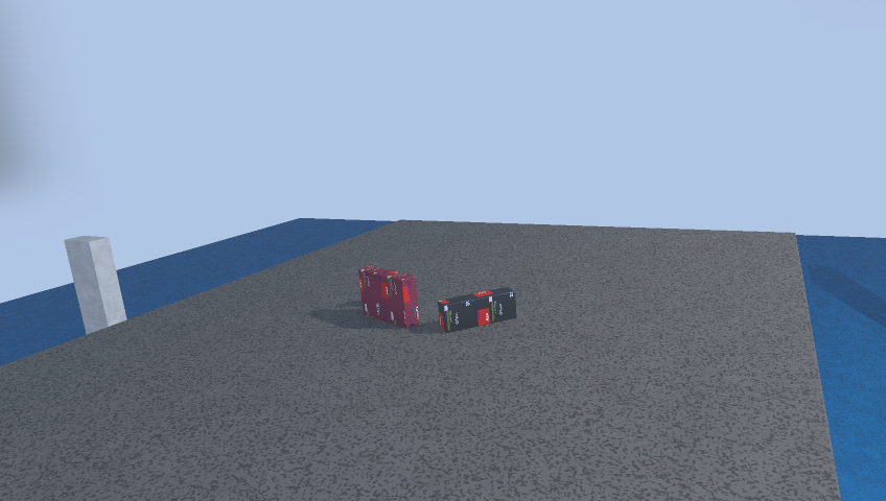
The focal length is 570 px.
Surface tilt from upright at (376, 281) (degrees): 0
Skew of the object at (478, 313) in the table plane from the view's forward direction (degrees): 70
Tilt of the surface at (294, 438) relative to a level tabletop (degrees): 0
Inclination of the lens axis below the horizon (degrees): 14
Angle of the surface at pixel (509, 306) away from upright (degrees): 0
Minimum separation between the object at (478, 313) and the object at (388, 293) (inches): 1.6
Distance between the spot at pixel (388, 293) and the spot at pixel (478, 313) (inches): 5.9
